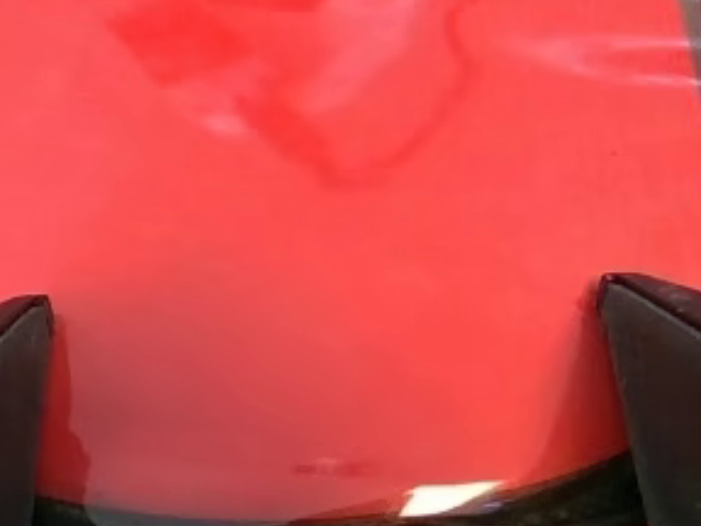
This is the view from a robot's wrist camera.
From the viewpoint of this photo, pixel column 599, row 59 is 15.0 cm away.
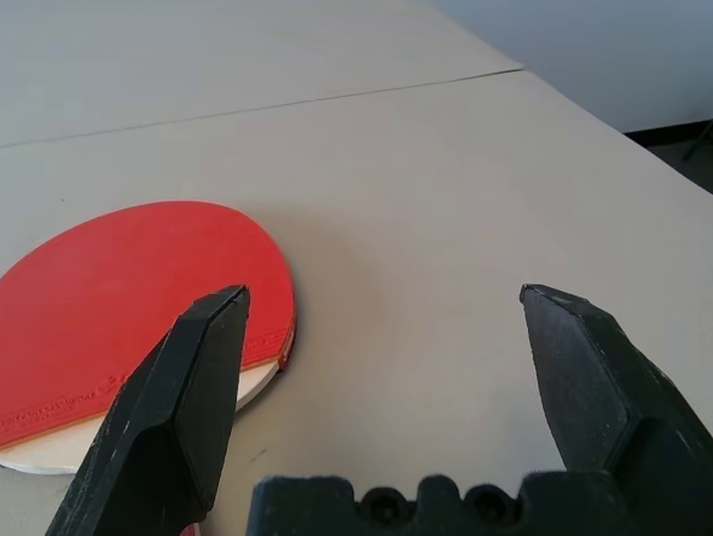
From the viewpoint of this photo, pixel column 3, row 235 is 28.7 cm away.
